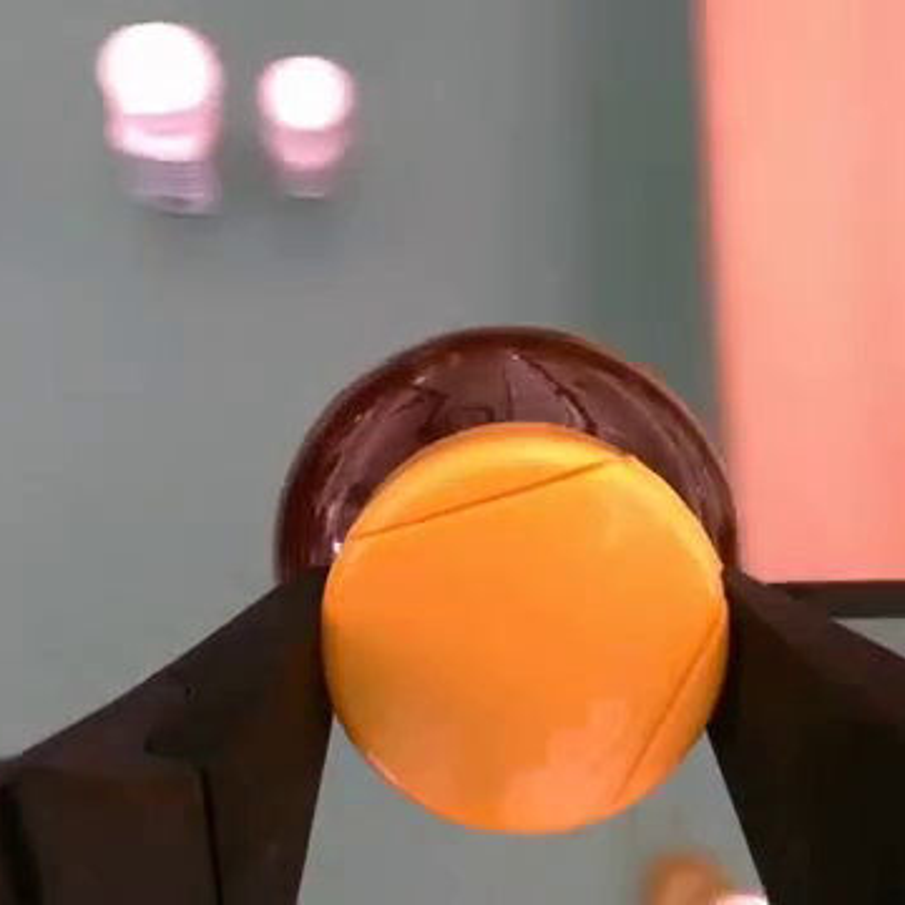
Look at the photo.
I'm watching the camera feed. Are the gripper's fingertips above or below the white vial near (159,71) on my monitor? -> below
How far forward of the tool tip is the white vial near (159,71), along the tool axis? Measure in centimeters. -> around 26.3 centimeters
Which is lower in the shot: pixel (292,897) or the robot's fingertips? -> pixel (292,897)
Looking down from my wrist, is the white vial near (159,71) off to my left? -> yes
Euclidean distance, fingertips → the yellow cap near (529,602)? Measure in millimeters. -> around 23 millimeters
